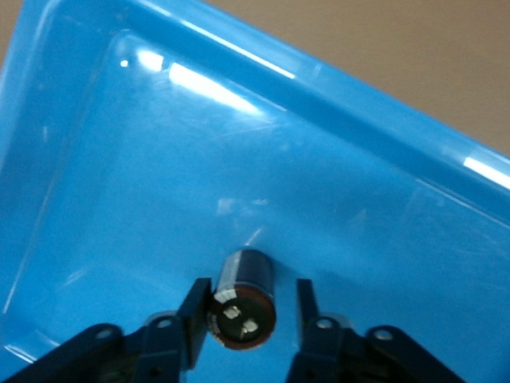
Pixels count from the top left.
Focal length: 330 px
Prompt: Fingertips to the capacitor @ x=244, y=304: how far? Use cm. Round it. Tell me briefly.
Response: The gap from the gripper tips to the capacitor @ x=244, y=304 is around 3 cm.

